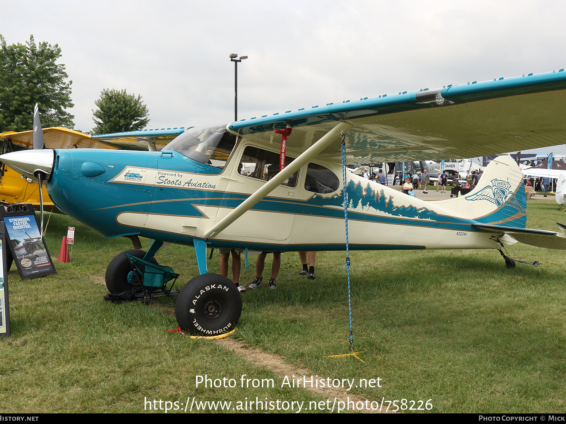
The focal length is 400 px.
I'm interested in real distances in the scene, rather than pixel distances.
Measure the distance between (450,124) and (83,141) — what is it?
31.2ft

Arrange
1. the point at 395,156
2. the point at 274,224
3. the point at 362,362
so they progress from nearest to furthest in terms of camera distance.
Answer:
the point at 362,362
the point at 274,224
the point at 395,156

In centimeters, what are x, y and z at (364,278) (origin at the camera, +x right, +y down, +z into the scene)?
(162, 132, 803)

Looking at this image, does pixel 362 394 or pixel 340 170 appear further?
pixel 340 170

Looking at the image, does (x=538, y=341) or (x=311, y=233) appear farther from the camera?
(x=311, y=233)

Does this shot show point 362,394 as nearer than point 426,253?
Yes

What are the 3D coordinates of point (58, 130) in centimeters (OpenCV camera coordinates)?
(-556, -202, 1010)

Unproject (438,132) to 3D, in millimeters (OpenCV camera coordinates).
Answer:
(1871, -959, 4844)

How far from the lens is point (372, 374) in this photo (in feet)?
12.7

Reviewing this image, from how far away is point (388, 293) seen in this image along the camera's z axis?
6.91 metres

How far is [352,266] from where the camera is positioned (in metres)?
9.07

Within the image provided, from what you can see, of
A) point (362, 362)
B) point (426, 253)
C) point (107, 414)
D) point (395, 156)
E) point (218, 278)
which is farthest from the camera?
point (426, 253)

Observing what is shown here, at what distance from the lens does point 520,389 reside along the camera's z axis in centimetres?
360

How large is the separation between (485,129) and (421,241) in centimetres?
296

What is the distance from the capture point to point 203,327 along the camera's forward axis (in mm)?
4715

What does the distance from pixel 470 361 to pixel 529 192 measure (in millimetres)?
31818

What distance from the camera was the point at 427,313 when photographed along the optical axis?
229 inches

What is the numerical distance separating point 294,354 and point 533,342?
112 inches

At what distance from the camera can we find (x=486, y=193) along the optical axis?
325 inches

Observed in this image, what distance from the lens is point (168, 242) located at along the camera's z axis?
18.2 ft

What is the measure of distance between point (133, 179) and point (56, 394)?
2.42 m

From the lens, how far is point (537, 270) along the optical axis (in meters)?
8.19

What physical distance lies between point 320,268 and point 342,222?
2.85m
